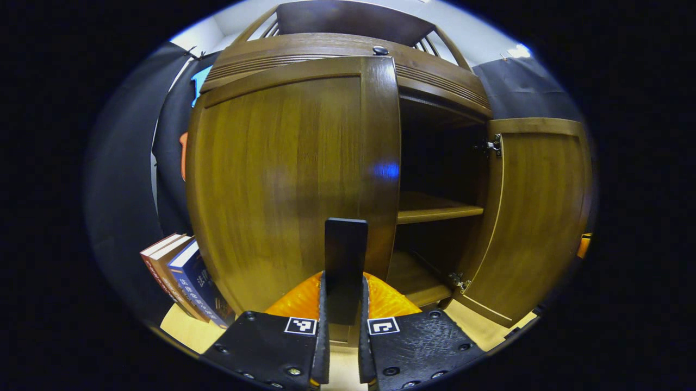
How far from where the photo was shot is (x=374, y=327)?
6.0cm

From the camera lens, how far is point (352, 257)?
119 millimetres

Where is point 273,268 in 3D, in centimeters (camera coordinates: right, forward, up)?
(-9.4, 19.0, -10.1)

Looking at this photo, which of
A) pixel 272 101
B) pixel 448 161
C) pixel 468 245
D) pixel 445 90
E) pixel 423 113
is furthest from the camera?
pixel 448 161

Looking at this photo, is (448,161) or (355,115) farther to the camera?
(448,161)

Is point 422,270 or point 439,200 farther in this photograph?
point 422,270

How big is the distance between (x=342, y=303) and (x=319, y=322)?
64 mm

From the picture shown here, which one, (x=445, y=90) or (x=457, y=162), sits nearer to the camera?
(x=445, y=90)

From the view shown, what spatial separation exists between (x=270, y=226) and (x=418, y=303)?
39.6 centimetres

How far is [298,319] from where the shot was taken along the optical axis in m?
0.067

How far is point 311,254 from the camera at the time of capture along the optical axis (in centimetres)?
17.8

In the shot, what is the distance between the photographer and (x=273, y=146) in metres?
0.157

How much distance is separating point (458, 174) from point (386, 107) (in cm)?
32.8

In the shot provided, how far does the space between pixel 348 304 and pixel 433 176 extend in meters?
0.458

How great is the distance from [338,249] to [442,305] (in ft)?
1.630

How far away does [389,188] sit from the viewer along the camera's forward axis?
0.155 metres

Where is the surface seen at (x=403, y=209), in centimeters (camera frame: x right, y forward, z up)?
(9.5, 28.6, -2.2)

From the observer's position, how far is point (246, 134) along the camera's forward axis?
15.1 cm

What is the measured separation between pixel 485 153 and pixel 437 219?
20.3 cm

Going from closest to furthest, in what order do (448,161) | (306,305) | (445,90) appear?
1. (306,305)
2. (445,90)
3. (448,161)

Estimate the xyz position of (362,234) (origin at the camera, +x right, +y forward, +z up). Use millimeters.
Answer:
(11, 116, -28)

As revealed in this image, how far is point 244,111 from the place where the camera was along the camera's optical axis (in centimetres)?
14.5

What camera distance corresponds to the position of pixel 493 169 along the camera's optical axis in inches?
9.97
